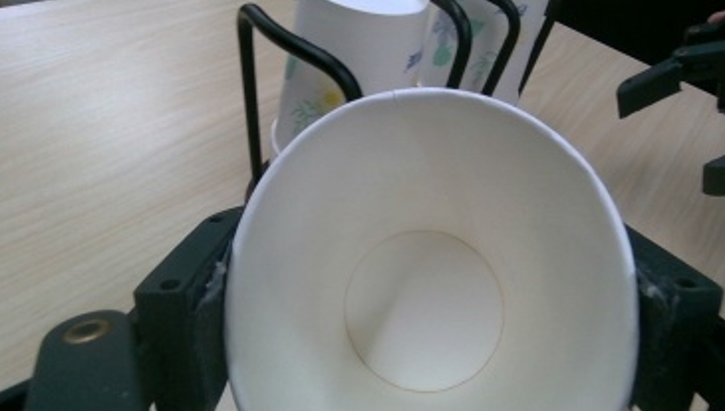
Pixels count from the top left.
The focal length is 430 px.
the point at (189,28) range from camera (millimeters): 390
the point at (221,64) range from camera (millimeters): 360
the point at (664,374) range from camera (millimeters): 67
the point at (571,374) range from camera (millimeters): 78
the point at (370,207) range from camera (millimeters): 97
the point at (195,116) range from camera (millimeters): 309
